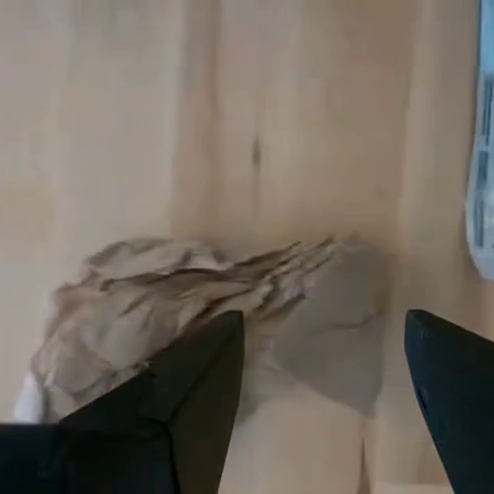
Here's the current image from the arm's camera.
Q: Is the crumpled brown paper at <158, 309> within a radius of 2 inches around the gripper fingertips? Answer yes or no.
A: No
